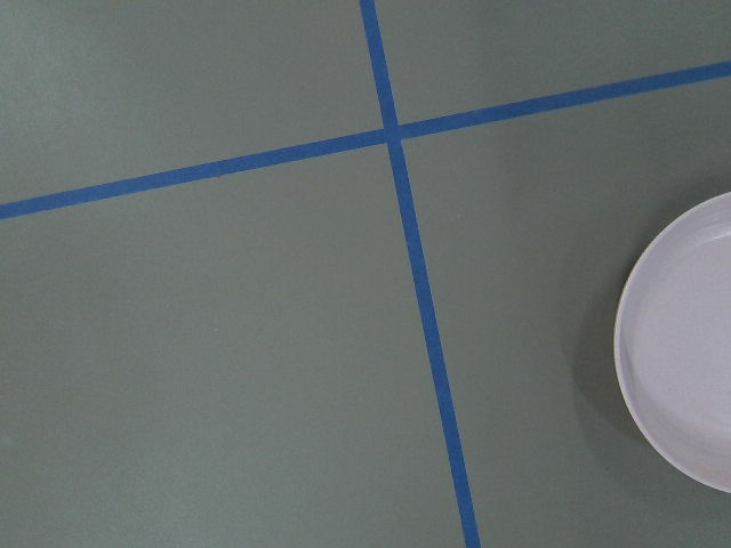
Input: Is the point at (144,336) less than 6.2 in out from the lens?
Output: no
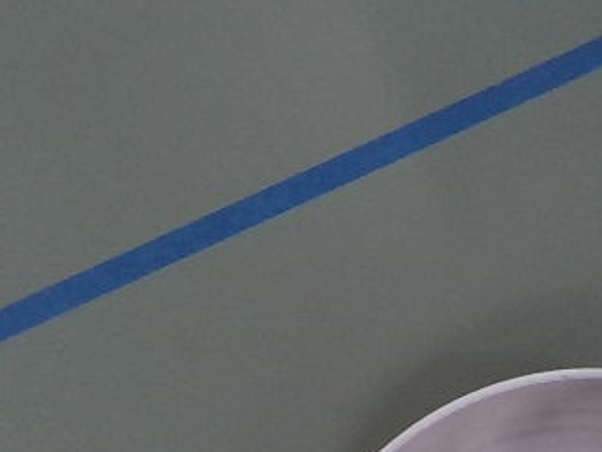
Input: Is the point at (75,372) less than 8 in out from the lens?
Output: no
